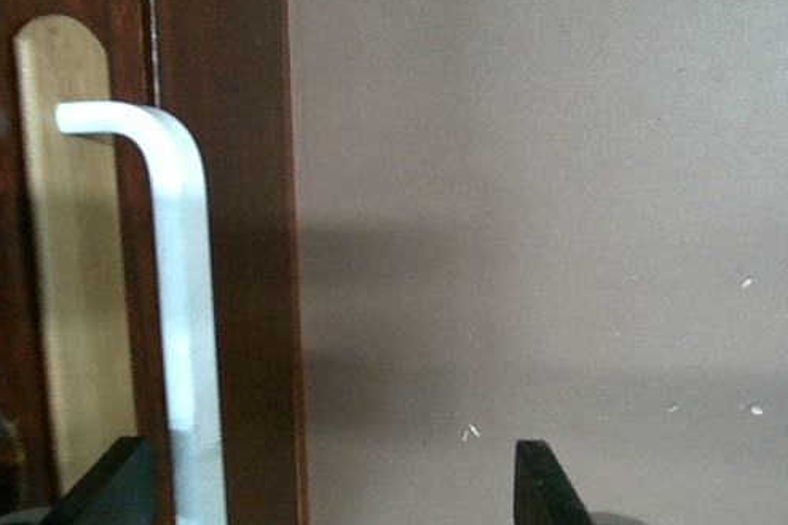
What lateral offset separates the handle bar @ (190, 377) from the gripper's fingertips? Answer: 3 centimeters left
